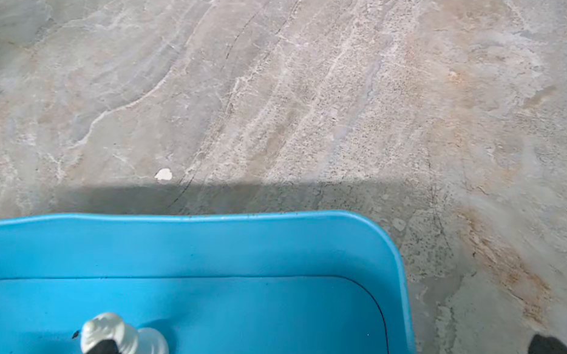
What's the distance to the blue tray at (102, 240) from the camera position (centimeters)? Approx. 15.2cm
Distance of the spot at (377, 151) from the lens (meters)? Approx. 0.217m
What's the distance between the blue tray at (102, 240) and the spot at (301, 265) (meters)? Approx. 0.074m
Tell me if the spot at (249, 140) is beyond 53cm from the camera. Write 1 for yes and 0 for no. 0
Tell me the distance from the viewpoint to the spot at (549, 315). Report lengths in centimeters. Approx. 16.6cm
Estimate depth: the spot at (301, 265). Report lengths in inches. Approx. 6.8in
